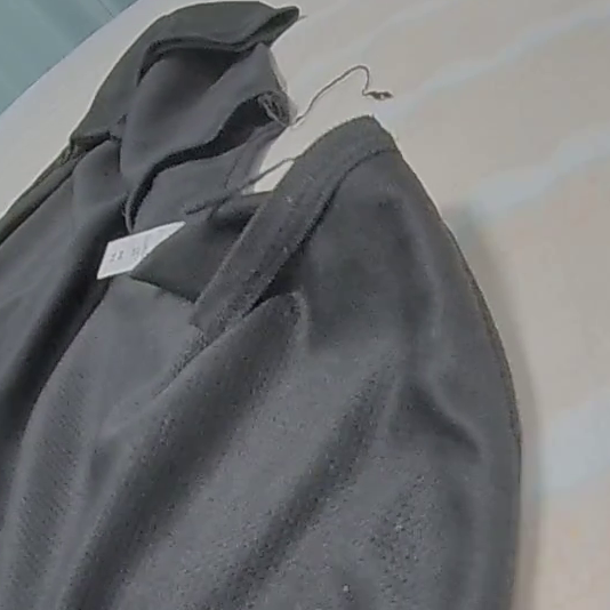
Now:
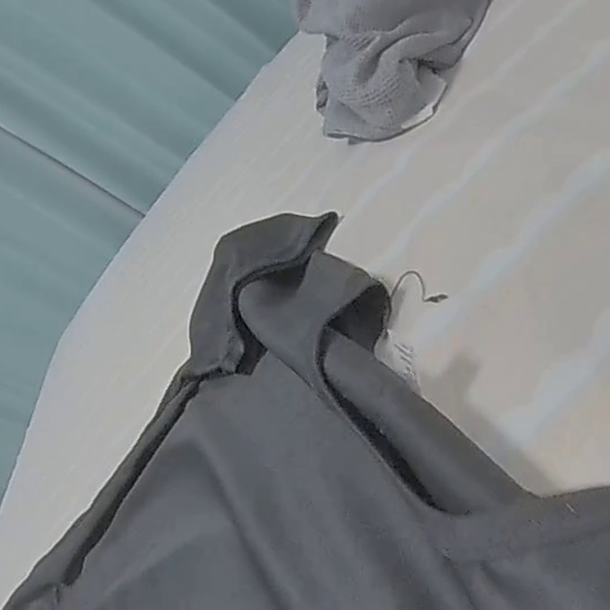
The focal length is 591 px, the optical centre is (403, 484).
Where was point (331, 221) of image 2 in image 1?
[291, 15]
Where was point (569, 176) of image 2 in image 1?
[579, 6]
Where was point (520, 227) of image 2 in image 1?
[504, 41]
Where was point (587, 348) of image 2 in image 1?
[545, 161]
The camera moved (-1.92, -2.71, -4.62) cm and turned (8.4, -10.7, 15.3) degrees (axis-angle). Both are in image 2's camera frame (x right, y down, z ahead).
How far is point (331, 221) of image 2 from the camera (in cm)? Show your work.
In image 1: (291, 15)
Lens distortion: too large to triangulate
Depth ~ 36.5 cm
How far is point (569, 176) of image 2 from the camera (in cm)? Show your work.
In image 1: (579, 6)
Lens distortion: too large to triangulate
Depth ~ 22.7 cm
